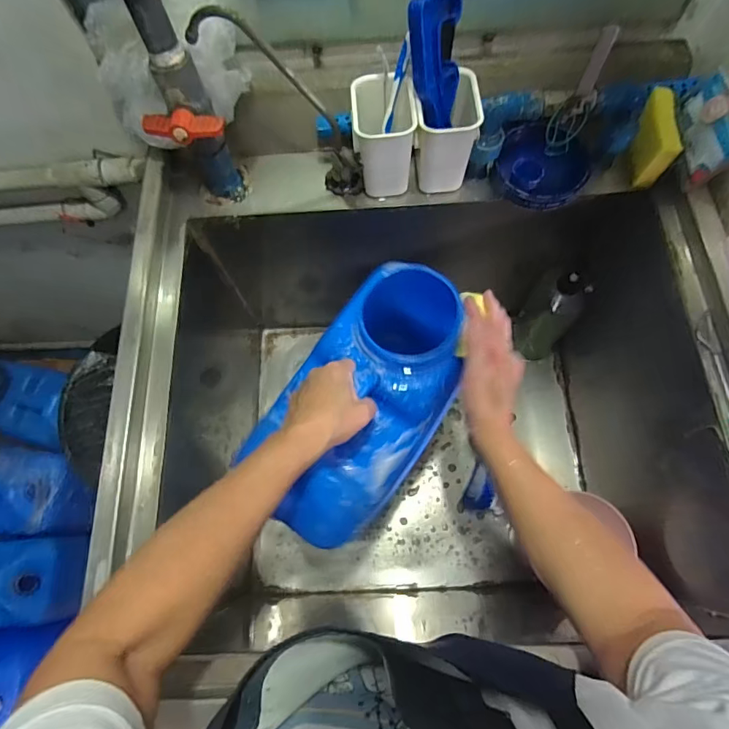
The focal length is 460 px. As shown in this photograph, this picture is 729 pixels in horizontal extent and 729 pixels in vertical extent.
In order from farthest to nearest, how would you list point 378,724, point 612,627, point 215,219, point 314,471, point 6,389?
1. point 6,389
2. point 215,219
3. point 314,471
4. point 612,627
5. point 378,724

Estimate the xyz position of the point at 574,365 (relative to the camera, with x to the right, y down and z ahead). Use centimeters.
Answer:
(40.6, 0.2, 88.1)

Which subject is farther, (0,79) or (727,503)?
(0,79)

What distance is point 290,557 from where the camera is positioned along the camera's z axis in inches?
32.09

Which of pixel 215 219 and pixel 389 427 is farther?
pixel 215 219

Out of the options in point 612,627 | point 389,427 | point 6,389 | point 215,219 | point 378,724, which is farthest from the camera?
point 6,389

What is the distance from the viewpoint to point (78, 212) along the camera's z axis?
32.00 inches

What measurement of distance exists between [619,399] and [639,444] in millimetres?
83

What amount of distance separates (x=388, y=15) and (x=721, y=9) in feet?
1.248

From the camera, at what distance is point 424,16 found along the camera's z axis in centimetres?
43.9

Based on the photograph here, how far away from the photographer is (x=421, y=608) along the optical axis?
30.77 inches

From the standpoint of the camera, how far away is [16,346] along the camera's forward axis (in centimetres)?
137.9

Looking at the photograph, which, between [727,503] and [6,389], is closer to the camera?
[727,503]

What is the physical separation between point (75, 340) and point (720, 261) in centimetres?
158.9

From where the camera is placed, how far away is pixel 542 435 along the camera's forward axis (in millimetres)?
862

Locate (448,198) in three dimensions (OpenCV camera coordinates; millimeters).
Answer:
(113, -225, 616)

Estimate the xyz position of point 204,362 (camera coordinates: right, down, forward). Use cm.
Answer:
(-31.8, -0.4, 90.9)

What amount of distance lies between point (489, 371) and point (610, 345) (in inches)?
19.37

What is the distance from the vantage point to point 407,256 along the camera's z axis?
0.910m

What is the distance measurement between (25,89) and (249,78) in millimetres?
339

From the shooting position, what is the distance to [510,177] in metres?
0.580

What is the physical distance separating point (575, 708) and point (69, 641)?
0.295m

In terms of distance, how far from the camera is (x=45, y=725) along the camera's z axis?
220 millimetres
